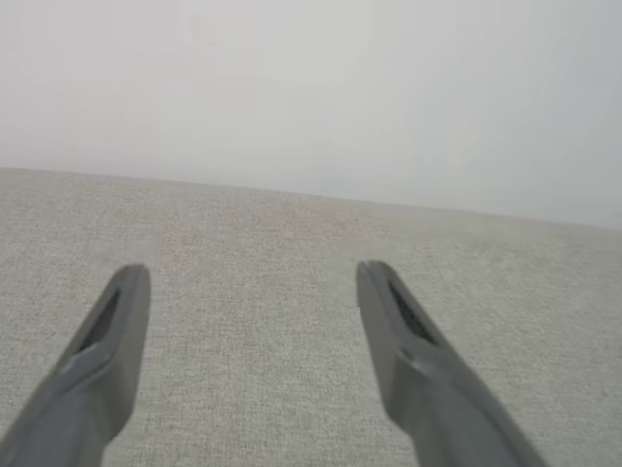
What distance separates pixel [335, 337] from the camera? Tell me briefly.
Seen from the camera, pixel [335, 337] lies at a depth of 32.5 centimeters.
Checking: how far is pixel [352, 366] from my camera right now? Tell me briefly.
Looking through the camera, pixel [352, 366] is about 30.7 centimeters away.
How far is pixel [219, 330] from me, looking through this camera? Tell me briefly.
Along the camera's viewing axis, pixel [219, 330] is 31.3 centimeters out.
